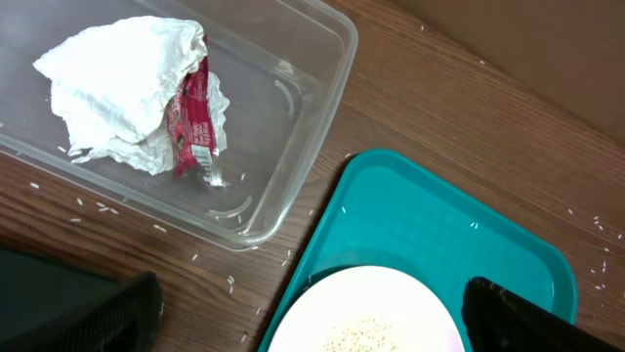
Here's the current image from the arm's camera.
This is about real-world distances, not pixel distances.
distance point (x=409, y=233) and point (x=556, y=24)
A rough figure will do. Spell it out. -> Twenty-eight centimetres
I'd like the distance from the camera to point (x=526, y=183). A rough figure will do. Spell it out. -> Thirty-nine centimetres
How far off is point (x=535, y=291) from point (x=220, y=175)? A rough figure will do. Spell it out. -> Thirty-six centimetres
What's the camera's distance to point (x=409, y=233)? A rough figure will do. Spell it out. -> Thirty-three centimetres
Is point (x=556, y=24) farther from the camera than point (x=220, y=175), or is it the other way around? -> Point (x=556, y=24)
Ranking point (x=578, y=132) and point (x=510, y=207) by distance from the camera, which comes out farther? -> Point (x=578, y=132)
